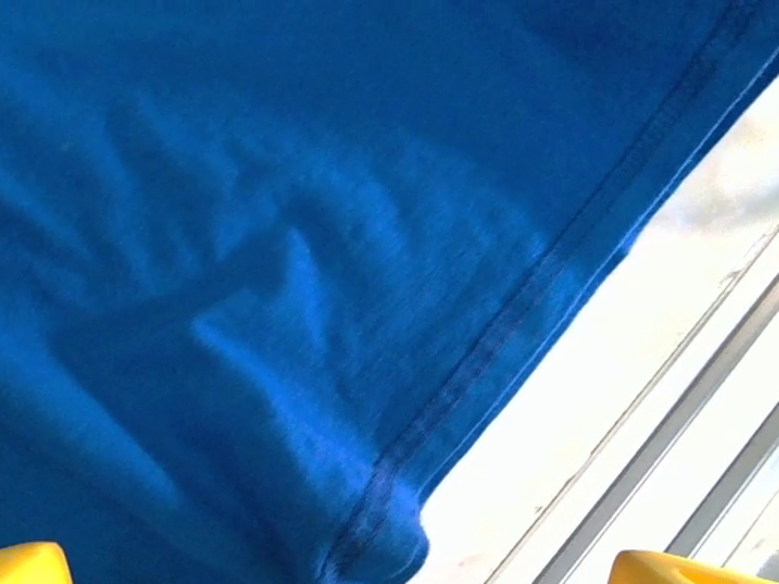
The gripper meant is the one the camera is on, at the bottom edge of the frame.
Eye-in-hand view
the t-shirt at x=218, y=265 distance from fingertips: 11 centimeters.
